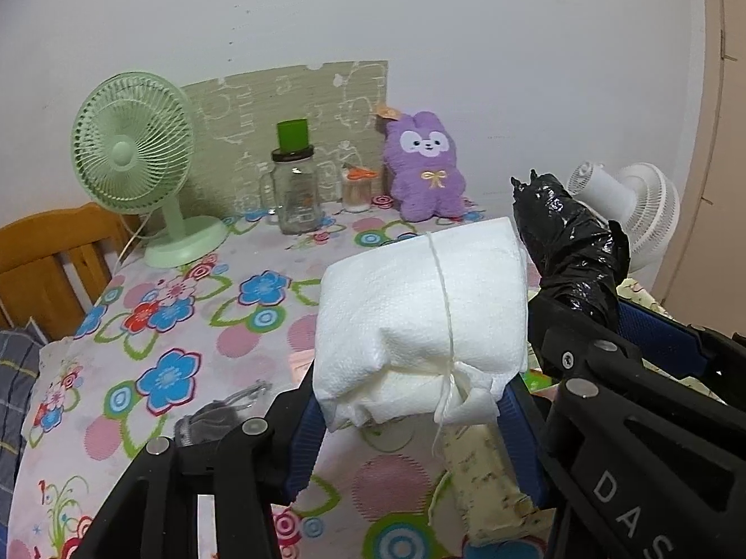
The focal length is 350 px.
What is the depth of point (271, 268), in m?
0.467
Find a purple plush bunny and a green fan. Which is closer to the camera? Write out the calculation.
Purple plush bunny: at (419, 150), depth ≈ 58.2 cm
Green fan: at (133, 132), depth ≈ 31.5 cm
Depths: 31.5 < 58.2
Closer: green fan
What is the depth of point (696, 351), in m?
0.088
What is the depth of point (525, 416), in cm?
7.6
